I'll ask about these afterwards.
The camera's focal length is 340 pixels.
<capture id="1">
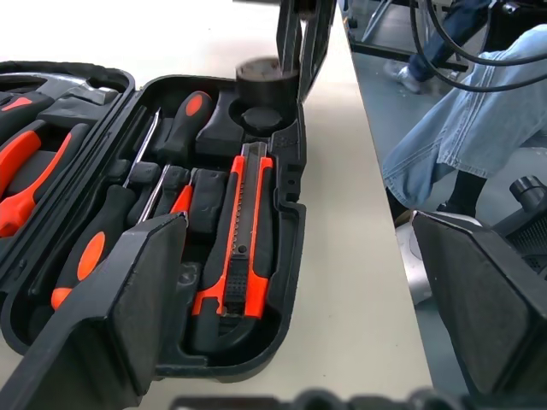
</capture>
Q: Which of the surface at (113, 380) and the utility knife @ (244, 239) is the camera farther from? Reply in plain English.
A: the utility knife @ (244, 239)
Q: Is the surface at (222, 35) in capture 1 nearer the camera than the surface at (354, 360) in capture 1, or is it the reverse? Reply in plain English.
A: It's the surface at (354, 360) in capture 1.
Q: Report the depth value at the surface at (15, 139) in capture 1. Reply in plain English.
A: Depth: 23.6 centimetres.
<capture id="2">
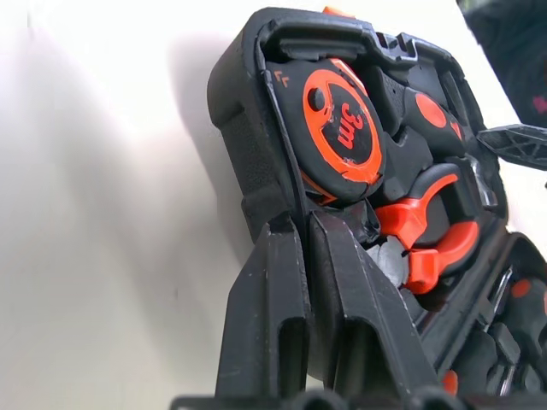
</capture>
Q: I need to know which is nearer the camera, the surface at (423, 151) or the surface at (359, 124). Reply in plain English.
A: The surface at (359, 124) sits closer.
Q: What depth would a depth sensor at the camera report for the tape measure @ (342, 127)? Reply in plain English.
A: Looks like 11.8 centimetres.
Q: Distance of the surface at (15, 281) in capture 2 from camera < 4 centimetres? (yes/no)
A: No
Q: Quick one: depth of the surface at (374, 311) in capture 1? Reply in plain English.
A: Somewhere near 19.9 centimetres.
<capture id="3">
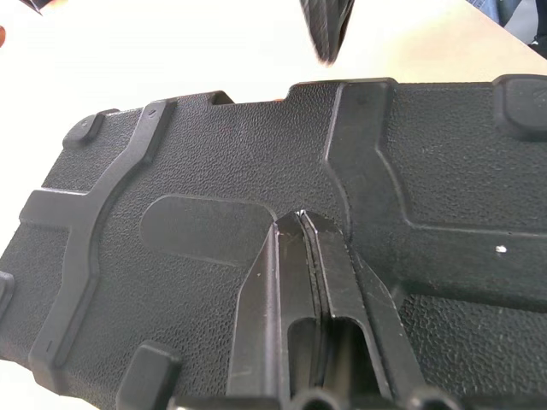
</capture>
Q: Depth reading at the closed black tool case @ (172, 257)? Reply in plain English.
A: Estimated at 12.2 centimetres.
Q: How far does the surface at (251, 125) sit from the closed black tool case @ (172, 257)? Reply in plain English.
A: Looks like 6.1 centimetres.
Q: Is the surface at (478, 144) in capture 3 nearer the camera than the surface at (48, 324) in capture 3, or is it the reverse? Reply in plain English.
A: The surface at (478, 144) in capture 3 is in front.
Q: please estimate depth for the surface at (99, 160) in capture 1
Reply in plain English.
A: Estimated at 22.6 centimetres.
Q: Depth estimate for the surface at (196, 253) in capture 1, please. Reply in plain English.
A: It's roughly 20.5 centimetres from the lens.
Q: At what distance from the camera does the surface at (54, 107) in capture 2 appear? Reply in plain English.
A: That's 10.3 centimetres.
